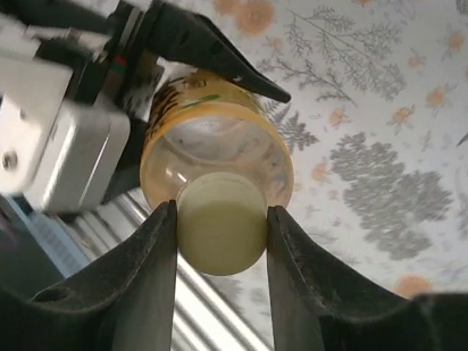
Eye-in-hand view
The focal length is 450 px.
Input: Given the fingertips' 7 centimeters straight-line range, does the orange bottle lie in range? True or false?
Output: true
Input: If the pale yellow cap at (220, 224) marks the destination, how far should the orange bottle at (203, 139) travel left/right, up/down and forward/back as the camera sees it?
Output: right by 0.7 centimeters / down by 2.8 centimeters / back by 4.0 centimeters
